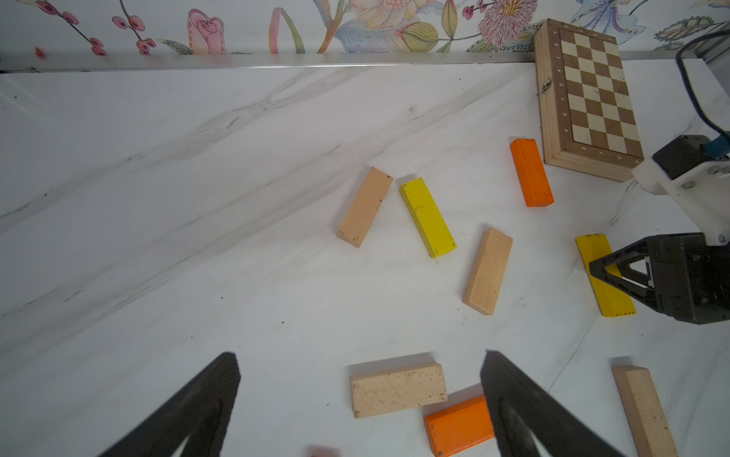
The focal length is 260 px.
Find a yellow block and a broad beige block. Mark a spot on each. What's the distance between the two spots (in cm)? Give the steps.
Yellow block: pixel (424, 211), depth ≈ 29.5 cm
Broad beige block: pixel (409, 387), depth ≈ 23.7 cm
Gap across the image ≈ 15.7 cm
Depth gap = 29.5 - 23.7 = 5.8 cm
Total distance = √(gap across the image² + depth gap²) = √(15.7² + 5.8²) = 16.7 cm
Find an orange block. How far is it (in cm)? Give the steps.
Pixel: (526, 154)
Edges: (521, 138), (541, 206)
Span in the image = √((541 - 521)² + (206 - 138)²) = 71 px
Actual span ≈ 9.1 cm
Distance = focal length × actual span / span in the image = 260 × 9.1 / 71 = 33.3 cm
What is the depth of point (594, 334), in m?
0.289
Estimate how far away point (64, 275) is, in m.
0.244
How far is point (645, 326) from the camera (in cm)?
29.9
